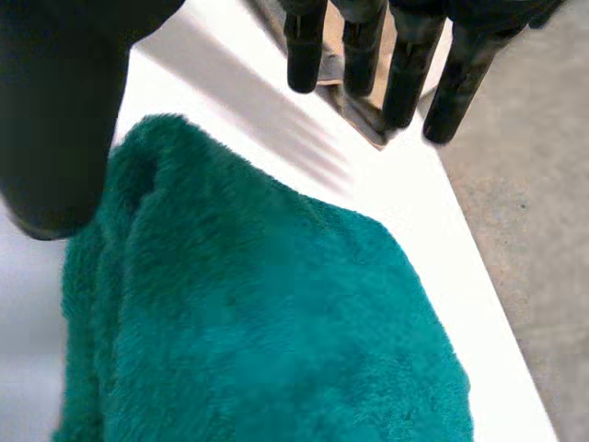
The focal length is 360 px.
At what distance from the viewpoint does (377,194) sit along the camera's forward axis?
0.41 m

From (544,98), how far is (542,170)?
15.1 centimetres

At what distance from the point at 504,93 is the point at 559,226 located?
0.30 m

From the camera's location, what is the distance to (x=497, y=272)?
2.100 ft

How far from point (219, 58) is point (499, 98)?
2.187 feet

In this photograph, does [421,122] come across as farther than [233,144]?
Yes

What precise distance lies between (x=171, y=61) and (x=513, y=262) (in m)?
0.63

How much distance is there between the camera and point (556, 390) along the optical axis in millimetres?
533

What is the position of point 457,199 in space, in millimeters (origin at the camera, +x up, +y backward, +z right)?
(38, -736, 339)

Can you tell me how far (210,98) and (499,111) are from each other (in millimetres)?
681

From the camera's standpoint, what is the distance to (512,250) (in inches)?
24.99

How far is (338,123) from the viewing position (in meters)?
0.42

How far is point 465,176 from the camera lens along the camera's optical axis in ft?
2.44

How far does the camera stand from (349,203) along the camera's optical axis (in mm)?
349

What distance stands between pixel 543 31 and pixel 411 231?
601mm

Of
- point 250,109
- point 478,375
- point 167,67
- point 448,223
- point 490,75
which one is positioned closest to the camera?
point 167,67

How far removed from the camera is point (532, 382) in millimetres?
550

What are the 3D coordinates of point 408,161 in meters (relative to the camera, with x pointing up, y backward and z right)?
(0.090, -0.575, 0.186)

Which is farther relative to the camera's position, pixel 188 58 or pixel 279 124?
pixel 279 124

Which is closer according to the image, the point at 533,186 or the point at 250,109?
the point at 250,109

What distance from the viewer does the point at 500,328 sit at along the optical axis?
54.6cm

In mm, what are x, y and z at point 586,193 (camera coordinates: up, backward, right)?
(39, -583, 480)

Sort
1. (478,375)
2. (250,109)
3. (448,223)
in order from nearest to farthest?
1. (250,109)
2. (478,375)
3. (448,223)
